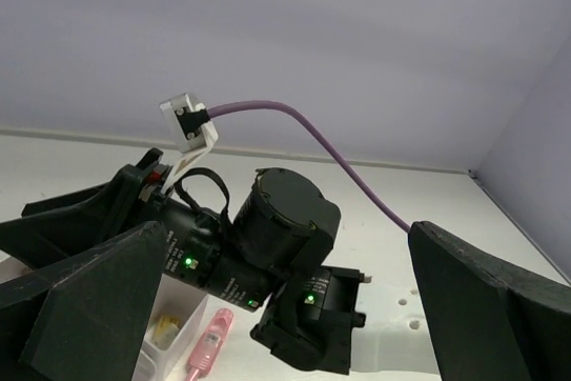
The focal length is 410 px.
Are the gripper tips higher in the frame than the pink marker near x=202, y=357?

Yes.

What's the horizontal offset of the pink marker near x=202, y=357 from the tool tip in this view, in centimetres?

Estimate: 10 centimetres to the left.

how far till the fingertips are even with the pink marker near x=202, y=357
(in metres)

About 0.05 metres, forward only.

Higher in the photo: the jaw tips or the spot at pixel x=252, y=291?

The jaw tips are higher in the photo.

